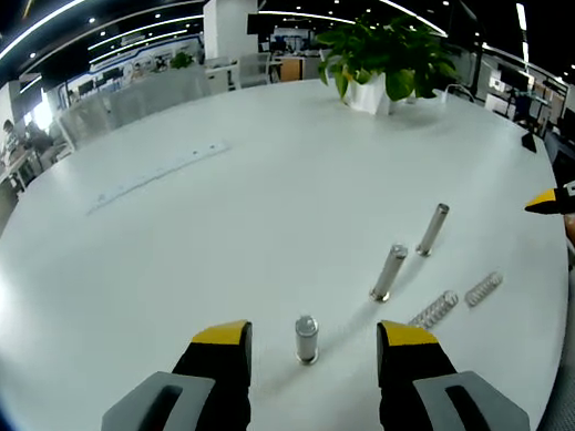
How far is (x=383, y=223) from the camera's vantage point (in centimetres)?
24.5

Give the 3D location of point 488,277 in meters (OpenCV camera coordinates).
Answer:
(0.197, 0.061, 0.162)

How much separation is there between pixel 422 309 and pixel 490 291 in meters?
0.086

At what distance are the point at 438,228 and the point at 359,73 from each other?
1.635 feet

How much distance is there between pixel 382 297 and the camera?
17.2 centimetres

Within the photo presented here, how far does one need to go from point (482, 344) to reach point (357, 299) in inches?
4.93

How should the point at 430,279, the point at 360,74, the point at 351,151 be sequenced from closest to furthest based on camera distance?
the point at 430,279 < the point at 351,151 < the point at 360,74

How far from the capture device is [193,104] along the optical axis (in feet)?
2.578

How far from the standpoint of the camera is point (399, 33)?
0.375 m

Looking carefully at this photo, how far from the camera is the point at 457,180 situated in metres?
0.315

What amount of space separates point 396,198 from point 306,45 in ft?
20.255

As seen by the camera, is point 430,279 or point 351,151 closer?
point 430,279

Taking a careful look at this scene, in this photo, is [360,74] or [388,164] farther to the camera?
[360,74]

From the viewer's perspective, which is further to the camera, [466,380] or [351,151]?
[351,151]

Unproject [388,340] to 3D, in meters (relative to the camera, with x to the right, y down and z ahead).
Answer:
(0.042, 0.053, 0.082)

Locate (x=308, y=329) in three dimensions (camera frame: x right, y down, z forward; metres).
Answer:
(0.009, 0.056, 0.104)

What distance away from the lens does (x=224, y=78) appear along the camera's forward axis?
2531mm

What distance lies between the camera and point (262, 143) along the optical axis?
1.380 feet

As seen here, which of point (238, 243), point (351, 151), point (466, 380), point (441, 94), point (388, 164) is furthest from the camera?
point (441, 94)

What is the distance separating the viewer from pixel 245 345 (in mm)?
84

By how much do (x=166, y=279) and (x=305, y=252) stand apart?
0.139 meters

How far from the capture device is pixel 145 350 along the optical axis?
0.143 m

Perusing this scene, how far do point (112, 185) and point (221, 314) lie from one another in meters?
0.358
